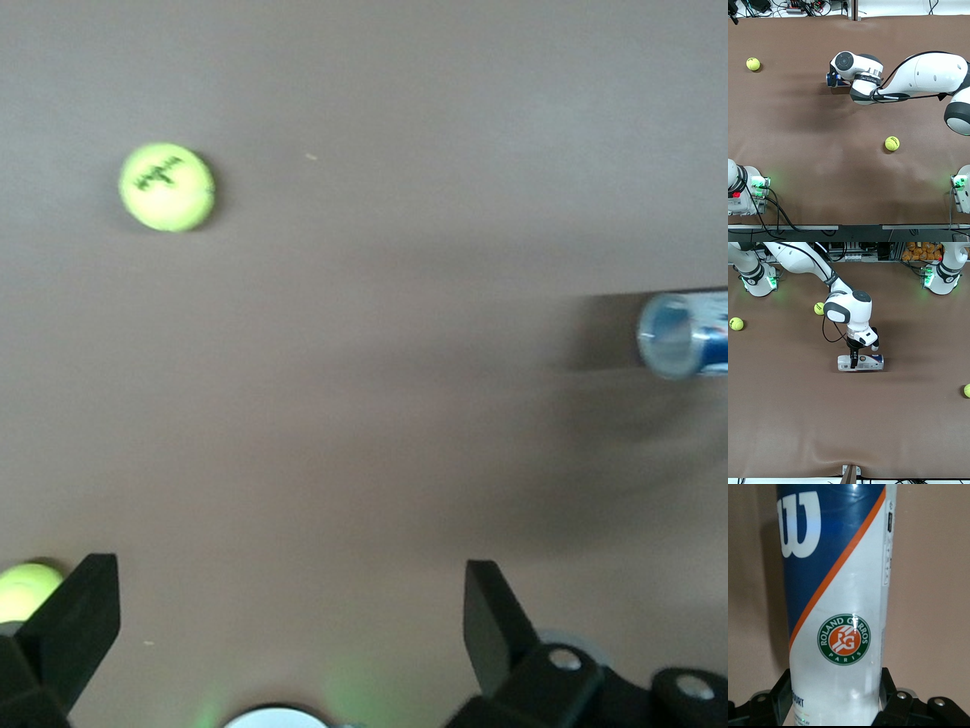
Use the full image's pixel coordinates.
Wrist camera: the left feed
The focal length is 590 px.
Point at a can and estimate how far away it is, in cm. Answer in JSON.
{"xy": [726, 331], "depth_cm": 50.4}
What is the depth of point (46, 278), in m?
0.52
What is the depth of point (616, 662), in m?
0.69
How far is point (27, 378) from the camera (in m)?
0.54
